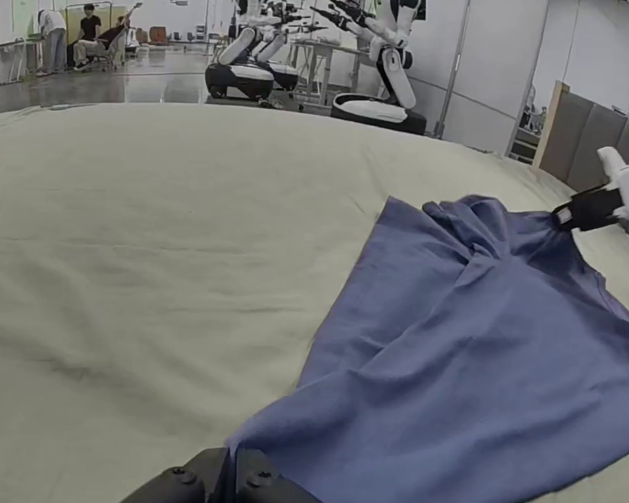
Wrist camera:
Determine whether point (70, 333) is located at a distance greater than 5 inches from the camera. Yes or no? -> yes
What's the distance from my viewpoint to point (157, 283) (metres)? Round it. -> Close to 0.27 metres.
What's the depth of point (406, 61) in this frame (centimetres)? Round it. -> Close to 265 centimetres.
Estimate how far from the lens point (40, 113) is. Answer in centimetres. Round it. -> Approximately 75 centimetres.
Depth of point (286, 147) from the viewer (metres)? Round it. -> The camera is 0.68 metres from point (286, 147).
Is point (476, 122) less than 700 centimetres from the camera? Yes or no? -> yes
